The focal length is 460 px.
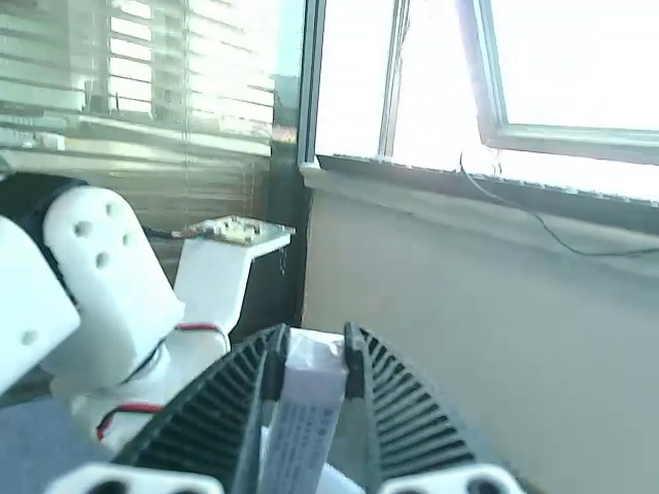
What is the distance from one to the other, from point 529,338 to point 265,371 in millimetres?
416

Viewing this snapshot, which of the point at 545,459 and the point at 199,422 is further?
the point at 545,459

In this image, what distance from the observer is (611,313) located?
40.5cm

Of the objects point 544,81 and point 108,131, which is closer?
point 108,131

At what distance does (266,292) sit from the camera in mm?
730

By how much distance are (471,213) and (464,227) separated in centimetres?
2.1

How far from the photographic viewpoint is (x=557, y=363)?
448 mm

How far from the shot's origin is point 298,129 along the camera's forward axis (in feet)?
2.198

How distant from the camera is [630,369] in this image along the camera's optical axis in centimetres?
39.9

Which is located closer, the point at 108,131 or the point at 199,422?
the point at 199,422

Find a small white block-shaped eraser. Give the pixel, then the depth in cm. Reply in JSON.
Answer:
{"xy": [304, 407], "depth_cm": 12.0}

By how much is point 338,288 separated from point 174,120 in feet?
1.052

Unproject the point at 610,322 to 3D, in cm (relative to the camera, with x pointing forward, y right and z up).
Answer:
(40.7, 23.4, -6.6)

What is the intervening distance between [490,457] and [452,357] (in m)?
0.481

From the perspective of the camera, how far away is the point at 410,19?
724 millimetres

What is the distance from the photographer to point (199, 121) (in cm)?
61.4

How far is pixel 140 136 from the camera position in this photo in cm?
57.9

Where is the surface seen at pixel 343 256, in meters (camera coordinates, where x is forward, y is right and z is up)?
(0.676, 0.001, -0.013)
